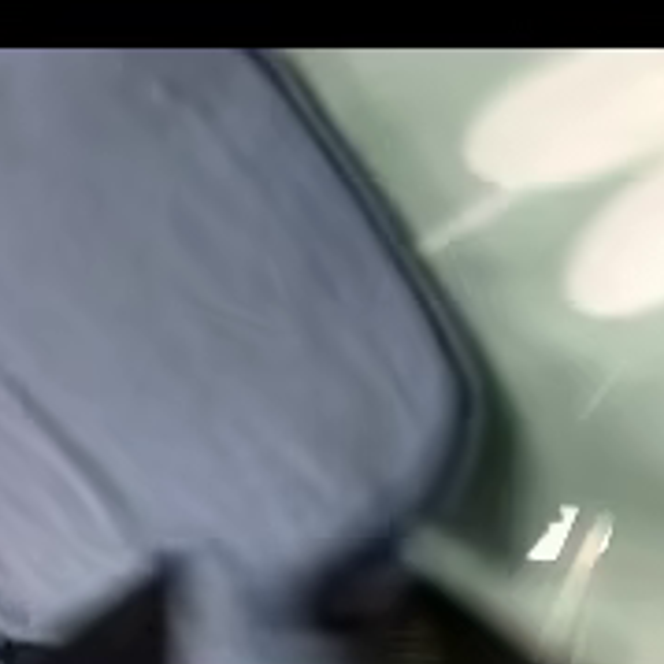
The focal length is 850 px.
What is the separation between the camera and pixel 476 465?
0.15 metres

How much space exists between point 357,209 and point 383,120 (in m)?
0.02

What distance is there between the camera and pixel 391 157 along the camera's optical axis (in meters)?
0.13

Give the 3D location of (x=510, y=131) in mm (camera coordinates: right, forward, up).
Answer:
(24, 119, 27)

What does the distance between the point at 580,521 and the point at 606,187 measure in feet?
0.21

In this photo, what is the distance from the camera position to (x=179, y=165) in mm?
157

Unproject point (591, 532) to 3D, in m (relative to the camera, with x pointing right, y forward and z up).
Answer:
(0.046, 0.151, -0.035)

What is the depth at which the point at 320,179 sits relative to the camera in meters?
0.14

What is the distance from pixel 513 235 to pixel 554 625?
0.292 feet

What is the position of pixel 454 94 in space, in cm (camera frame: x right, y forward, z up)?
(1.6, 12.0, 3.2)

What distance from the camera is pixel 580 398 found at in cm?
13.6

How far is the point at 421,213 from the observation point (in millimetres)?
134

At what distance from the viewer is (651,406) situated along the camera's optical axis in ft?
0.42

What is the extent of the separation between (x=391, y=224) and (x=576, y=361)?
36 millimetres

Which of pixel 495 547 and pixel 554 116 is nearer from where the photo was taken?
pixel 554 116

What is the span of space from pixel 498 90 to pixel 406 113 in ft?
0.05

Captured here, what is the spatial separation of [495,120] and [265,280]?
57mm

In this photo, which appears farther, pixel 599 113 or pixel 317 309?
pixel 317 309

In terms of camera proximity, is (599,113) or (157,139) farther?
(157,139)

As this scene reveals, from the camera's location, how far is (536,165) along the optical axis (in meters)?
0.12

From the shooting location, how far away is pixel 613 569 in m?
0.15
